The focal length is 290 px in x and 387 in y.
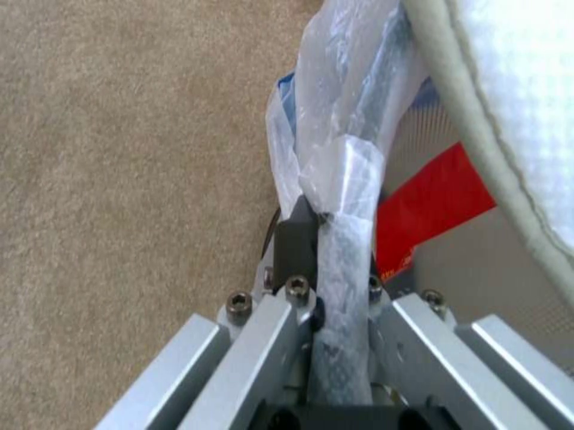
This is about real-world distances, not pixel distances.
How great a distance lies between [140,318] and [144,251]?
2.47 inches

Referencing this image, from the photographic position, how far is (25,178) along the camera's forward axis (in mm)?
344

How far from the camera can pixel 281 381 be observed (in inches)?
3.27

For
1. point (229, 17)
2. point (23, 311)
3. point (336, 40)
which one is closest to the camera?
point (336, 40)

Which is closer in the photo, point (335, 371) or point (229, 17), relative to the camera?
point (335, 371)

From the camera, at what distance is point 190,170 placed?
15.96 inches

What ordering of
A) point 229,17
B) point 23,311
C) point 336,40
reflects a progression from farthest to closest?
1. point 229,17
2. point 23,311
3. point 336,40

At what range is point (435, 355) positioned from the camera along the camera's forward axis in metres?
0.068

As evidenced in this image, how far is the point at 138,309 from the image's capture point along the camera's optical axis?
359 millimetres

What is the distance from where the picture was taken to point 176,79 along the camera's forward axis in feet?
1.388

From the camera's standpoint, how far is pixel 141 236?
373 mm

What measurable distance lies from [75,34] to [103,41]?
0.116 ft

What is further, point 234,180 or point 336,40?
point 234,180

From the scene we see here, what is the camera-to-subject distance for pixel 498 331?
76 millimetres

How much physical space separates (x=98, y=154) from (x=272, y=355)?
1.300 feet

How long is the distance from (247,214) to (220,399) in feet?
1.167

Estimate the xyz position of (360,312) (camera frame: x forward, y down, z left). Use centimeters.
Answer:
(9.6, 2.3, -2.4)

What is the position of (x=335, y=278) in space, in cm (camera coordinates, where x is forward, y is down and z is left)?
(9.7, 1.5, -1.6)

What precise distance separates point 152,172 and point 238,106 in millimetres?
145

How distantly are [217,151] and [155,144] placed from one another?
0.084 metres

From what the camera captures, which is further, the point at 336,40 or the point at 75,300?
the point at 75,300

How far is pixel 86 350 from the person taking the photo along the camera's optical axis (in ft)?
1.113

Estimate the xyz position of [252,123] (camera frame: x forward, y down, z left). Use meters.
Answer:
(0.442, -0.108, 0.051)
